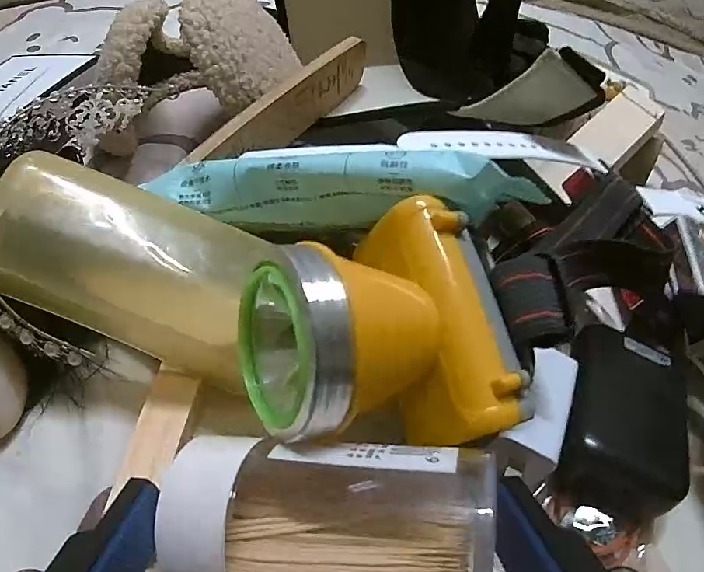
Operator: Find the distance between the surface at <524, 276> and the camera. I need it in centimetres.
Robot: 13.5 centimetres
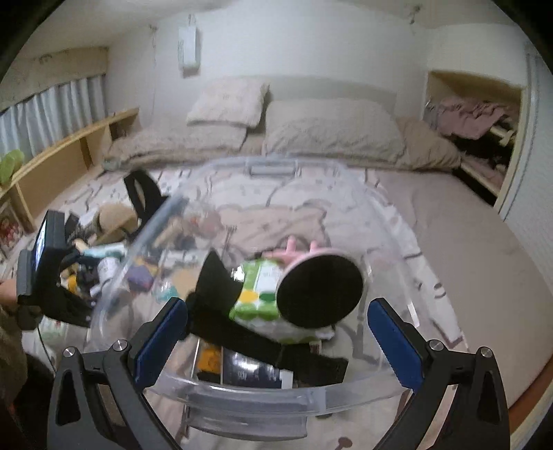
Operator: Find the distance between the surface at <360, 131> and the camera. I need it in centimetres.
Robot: 83.4 centimetres
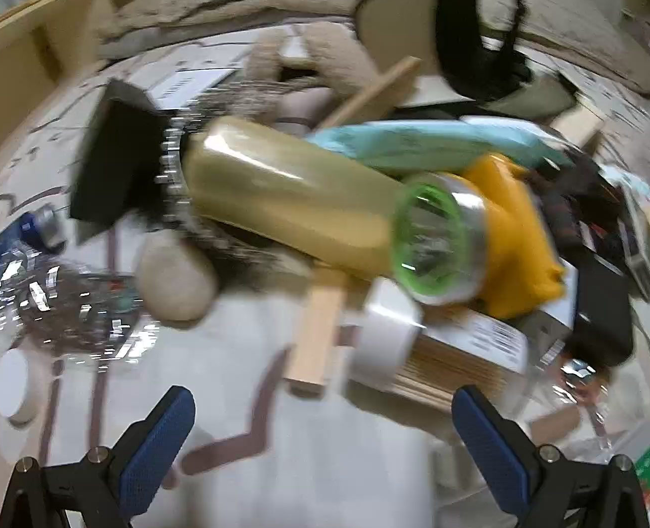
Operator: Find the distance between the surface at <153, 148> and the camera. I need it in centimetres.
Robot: 18.5 centimetres
